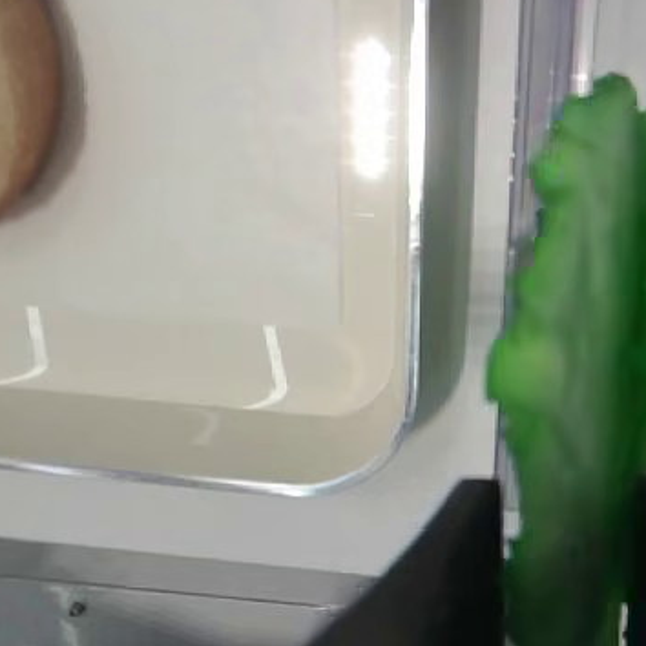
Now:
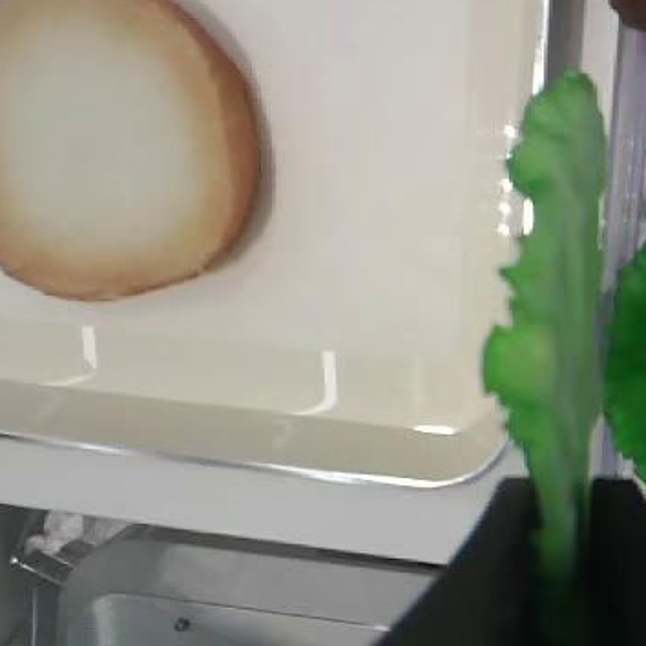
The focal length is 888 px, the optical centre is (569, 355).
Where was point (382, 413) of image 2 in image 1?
[246, 394]
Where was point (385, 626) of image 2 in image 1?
[307, 604]
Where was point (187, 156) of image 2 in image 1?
out of view
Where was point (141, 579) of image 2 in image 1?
[28, 562]
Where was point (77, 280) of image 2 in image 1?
out of view
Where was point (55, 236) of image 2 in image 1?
out of view
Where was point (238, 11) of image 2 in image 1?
out of view
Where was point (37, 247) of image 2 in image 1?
out of view
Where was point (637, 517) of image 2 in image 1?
on the gripper
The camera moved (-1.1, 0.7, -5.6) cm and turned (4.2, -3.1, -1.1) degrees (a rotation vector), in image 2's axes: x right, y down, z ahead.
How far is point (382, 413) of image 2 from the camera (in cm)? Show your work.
In image 1: (246, 394)
Lens distortion: small
With the camera's turn undone = (246, 394) rotated by (-4.2, 3.1, 1.1) degrees = (296, 453)
Parallax in x = 296 − 382 = -86 px
Pixels from centre = 296 − 569 = -273 px
Depth = (focal length × move right − pixels from centre × move ahead) / parallax = (888 × (-1.1) − (-273) × (-5.6)) / (-86) = (-976.8 − 1528.8) / (-86) = -2505.6 / (-86) = 29.1 cm
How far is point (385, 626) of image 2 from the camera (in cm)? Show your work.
In image 1: (307, 604)
Lens distortion: small
With the camera's turn undone = (307, 604) rotated by (-4.2, 3.1, 1.1) degrees = (348, 667)
Parallax in y = 667 − 626 = 41 px
Pixels from centre = 667 − 355 = 312 px
Depth = (focal length × move down − pixels from centre × move ahead) / parallax = (888 × 0.7 − 312 × (-5.6)) / 41 = (621.6 − (-1747.2)) / 41 = 2368.8 / 41 = 57.8 cm
